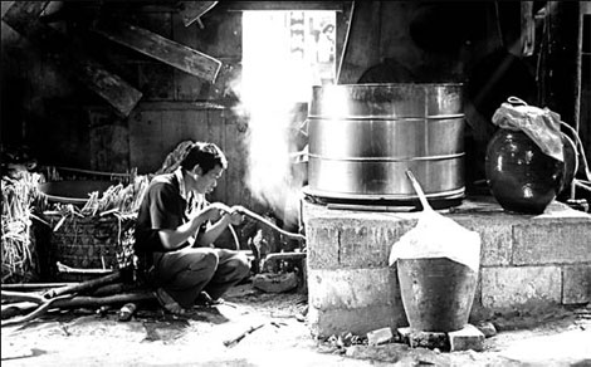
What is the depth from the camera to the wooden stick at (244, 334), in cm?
584.2
